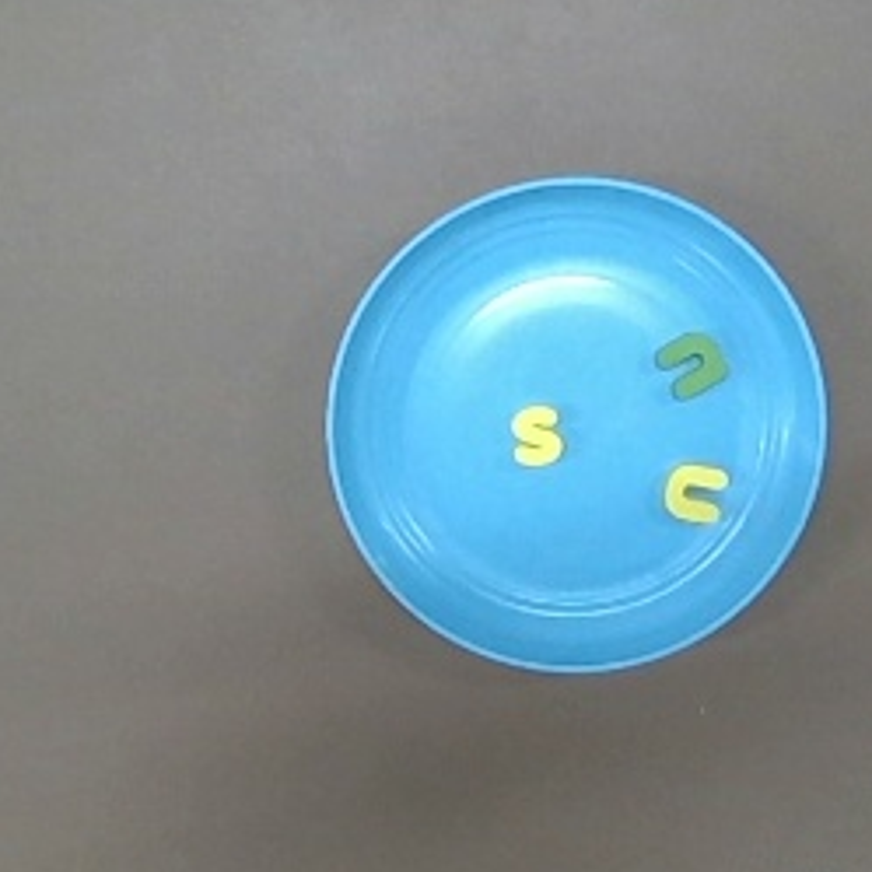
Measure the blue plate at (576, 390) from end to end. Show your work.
Actual span ≈ 19.5 cm
Edge pixels: (330, 425), (824, 425)
Span in pixels = 824 - 330 = 494 px
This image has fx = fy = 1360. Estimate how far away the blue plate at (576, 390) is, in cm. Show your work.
Distance = focal length * actual span / span in pixels = 1360 * 19.5 / 494 = 53.7 cm
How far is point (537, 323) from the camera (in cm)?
54.9
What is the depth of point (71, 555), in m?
0.568
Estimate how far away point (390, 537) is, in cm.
54.7
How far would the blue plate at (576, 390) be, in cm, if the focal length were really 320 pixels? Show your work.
Distance = focal length * actual span / span in pixels = 320 * 19.5 / 494 = 12.6 cm
